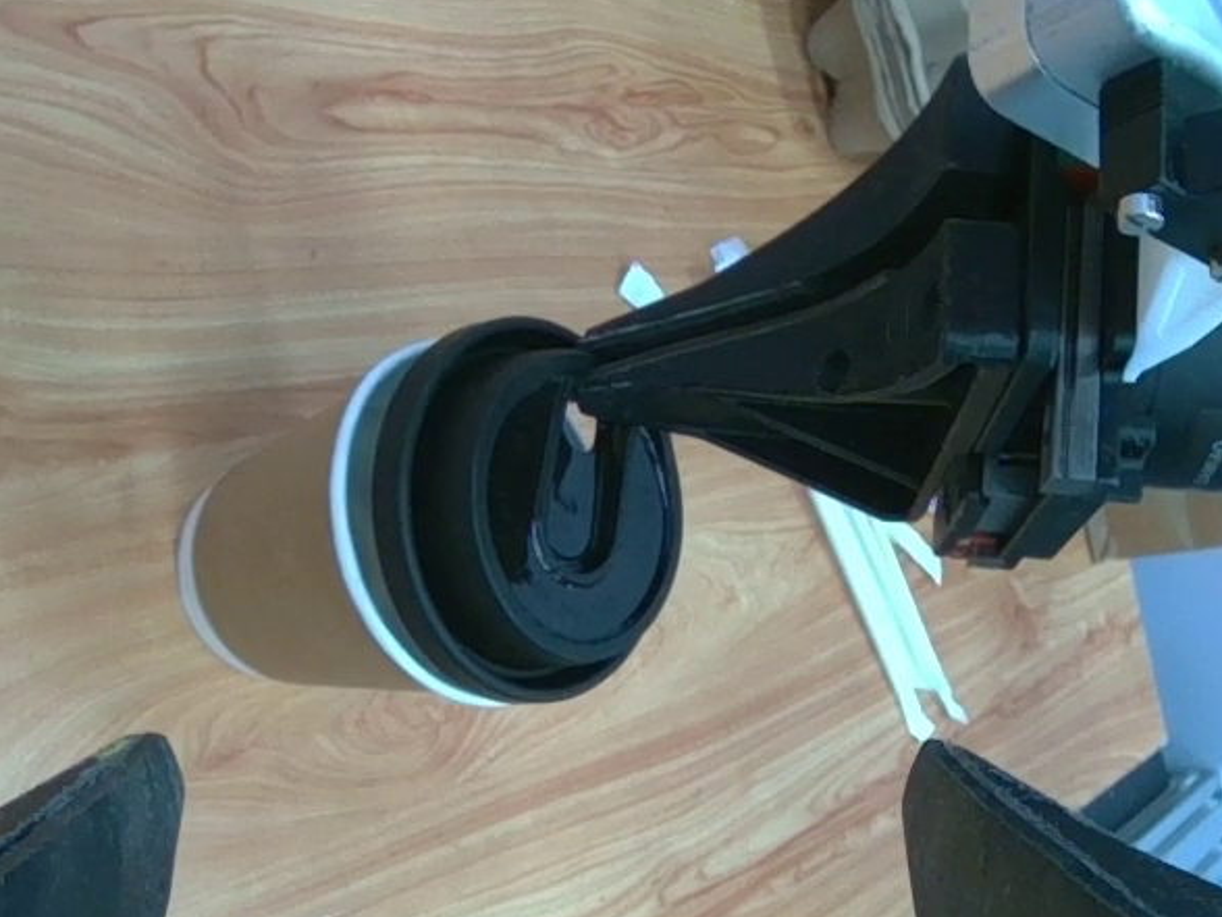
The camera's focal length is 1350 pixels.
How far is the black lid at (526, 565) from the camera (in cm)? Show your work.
Real span ≈ 8.6 cm
Edges: (526, 319), (526, 699)
Span in pixels = 699 - 319 = 380 px
Distance = focal length · real span / span in pixels = 1350 · 8.6 / 380 = 30.6 cm
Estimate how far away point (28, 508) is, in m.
0.342
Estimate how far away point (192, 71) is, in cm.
39.3
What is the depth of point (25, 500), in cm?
34.2
